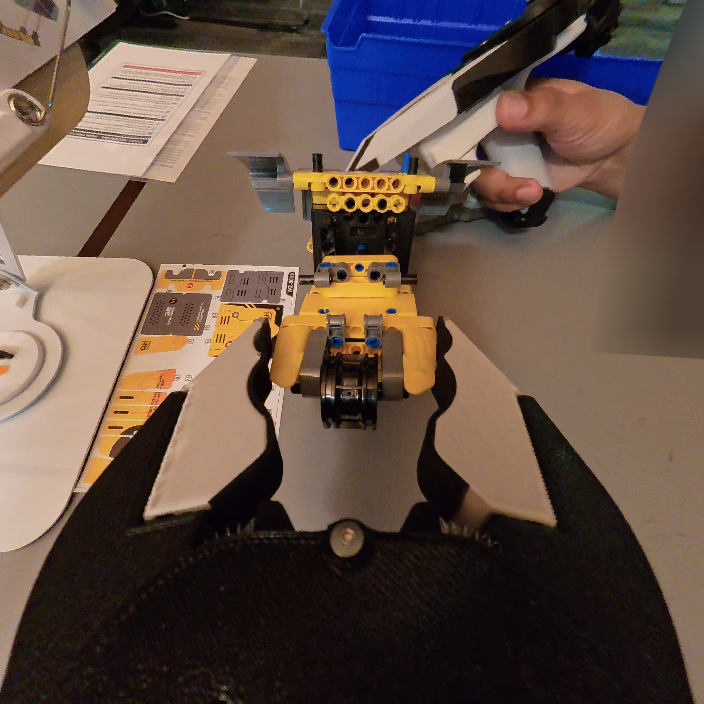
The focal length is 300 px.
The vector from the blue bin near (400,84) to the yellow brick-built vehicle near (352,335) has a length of 28.2 cm.
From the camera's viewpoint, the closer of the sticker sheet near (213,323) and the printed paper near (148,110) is the sticker sheet.
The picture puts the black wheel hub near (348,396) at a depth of 10.8 cm.
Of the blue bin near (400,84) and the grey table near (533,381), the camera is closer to the grey table.
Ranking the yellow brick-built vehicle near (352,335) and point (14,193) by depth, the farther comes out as point (14,193).
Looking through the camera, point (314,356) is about 11.7 cm away.
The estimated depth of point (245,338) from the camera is 11.5 cm.
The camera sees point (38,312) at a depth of 24.7 cm.
